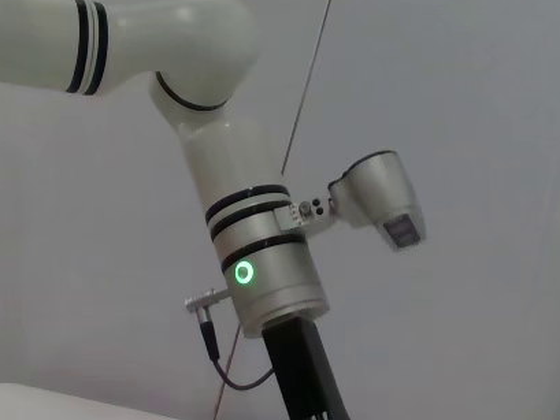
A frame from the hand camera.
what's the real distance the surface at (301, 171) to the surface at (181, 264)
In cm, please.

14.9 cm

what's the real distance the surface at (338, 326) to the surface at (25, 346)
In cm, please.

31.1 cm

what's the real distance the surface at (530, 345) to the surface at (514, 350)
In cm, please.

1.8 cm

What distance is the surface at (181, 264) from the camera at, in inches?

31.9 in

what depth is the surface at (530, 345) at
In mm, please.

855 mm

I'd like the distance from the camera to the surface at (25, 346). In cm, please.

81.1 cm

